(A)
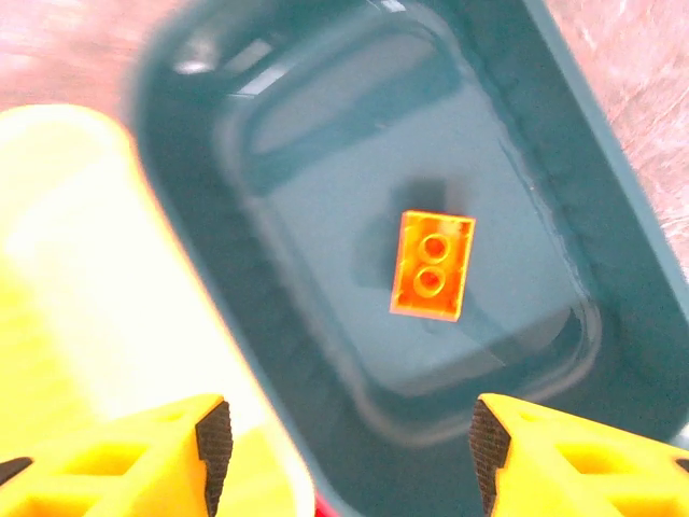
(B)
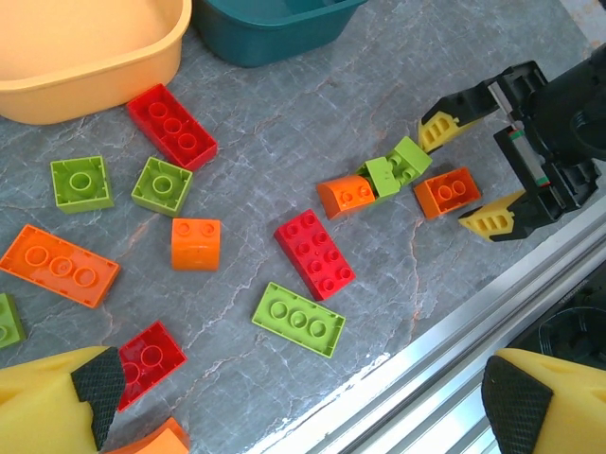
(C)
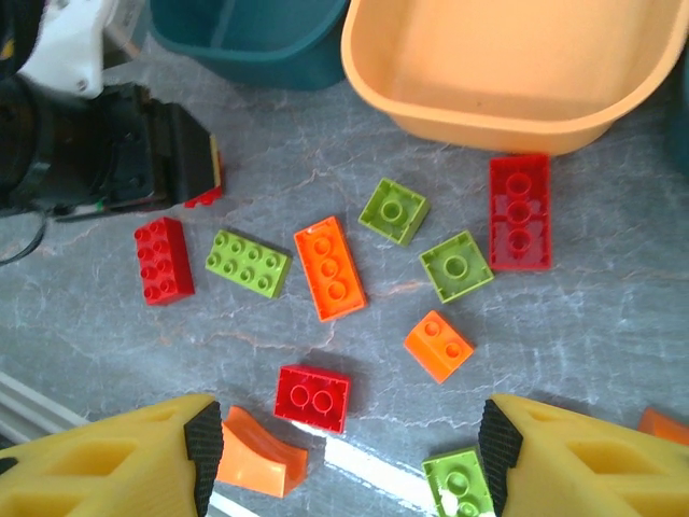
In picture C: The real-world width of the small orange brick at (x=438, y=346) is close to 3.1 cm.
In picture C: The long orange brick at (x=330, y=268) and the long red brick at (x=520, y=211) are 12.3 cm apart.
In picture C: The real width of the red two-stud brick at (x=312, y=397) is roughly 3.5 cm.
